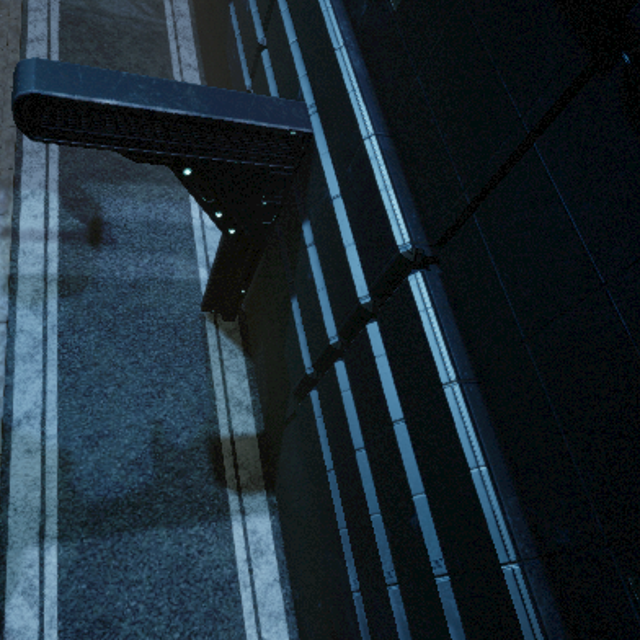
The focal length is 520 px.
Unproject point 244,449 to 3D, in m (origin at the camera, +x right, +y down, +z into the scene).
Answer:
(-1.45, 2.49, 9.69)

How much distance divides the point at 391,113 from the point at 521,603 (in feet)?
15.9

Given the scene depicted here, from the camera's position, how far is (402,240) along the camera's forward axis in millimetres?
5317

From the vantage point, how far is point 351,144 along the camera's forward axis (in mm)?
6264

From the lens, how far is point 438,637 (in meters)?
4.56

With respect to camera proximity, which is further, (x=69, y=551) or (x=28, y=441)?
(x=28, y=441)

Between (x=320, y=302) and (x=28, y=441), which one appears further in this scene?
(x=28, y=441)

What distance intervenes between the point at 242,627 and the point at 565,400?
6.95 metres

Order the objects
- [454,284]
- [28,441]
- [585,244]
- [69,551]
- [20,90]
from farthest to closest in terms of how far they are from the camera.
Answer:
1. [28,441]
2. [69,551]
3. [20,90]
4. [454,284]
5. [585,244]

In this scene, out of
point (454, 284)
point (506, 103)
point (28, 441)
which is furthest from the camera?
point (28, 441)

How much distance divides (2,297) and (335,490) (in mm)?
7253

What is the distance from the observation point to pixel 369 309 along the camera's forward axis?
19.7 ft

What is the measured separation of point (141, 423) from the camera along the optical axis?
9.25m

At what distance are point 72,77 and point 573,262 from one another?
18.8 feet

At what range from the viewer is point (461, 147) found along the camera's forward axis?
15.8 feet

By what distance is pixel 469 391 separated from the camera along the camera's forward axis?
180 inches

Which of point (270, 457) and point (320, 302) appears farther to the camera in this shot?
point (270, 457)

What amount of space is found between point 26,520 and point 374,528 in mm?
5729

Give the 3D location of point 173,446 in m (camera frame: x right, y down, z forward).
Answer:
(-2.67, 2.33, 9.24)

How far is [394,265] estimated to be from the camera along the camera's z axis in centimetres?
541

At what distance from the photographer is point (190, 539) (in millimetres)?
8519

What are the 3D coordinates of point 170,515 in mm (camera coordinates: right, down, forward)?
(-2575, 3369, 8615)

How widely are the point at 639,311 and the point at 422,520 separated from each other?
2710 millimetres
